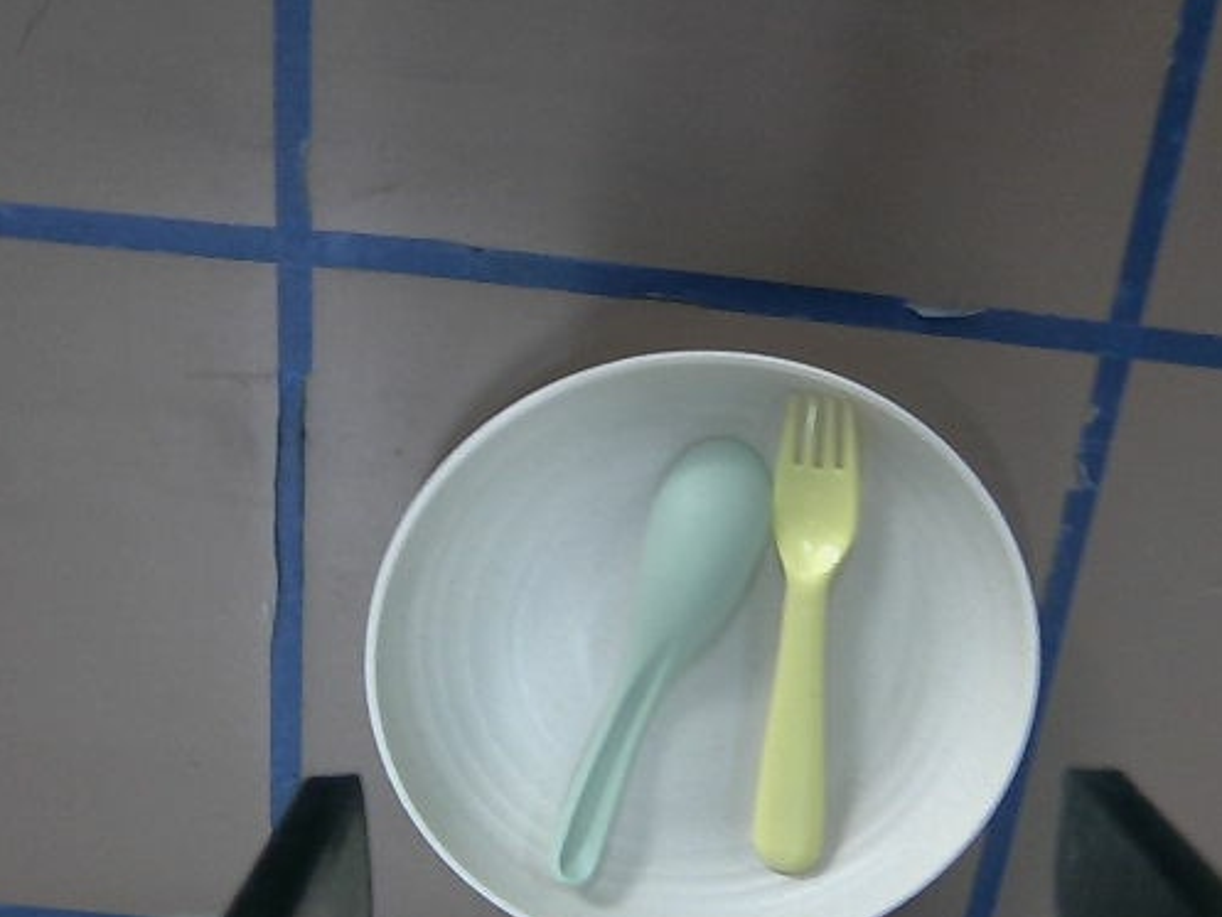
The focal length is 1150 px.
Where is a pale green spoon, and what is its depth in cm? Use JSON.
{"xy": [709, 527], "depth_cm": 33.2}
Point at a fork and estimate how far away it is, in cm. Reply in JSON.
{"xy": [812, 497], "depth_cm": 33.6}
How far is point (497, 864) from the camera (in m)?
0.36
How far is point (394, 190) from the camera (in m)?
0.32
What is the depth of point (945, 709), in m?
0.36
